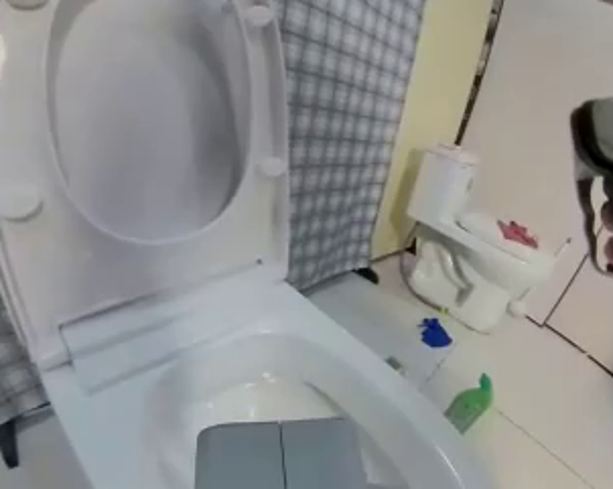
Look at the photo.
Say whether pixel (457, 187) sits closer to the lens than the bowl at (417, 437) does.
No.
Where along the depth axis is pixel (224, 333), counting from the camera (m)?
0.358 meters.
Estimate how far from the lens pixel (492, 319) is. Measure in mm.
1265 millimeters.
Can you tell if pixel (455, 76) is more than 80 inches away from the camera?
No.
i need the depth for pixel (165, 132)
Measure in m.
Its depth is about 0.350 meters.
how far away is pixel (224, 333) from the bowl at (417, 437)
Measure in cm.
Somewhere around 25.6 centimeters.
